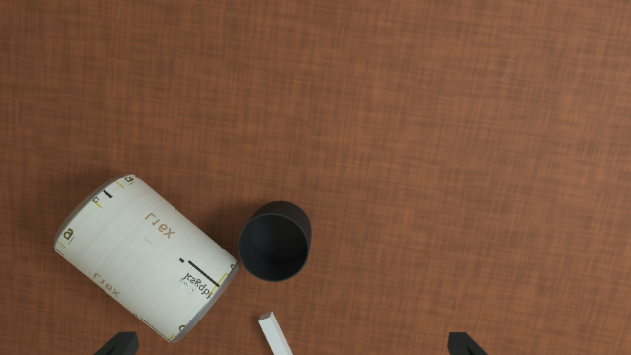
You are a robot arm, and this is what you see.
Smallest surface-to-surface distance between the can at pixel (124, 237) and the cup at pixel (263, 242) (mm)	7
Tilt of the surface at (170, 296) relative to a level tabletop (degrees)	13
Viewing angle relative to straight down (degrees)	11
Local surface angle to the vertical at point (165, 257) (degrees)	51
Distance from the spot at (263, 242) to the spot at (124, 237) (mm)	107
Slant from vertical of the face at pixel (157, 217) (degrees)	22
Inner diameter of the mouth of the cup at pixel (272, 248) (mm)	49
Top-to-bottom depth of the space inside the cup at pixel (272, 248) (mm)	39
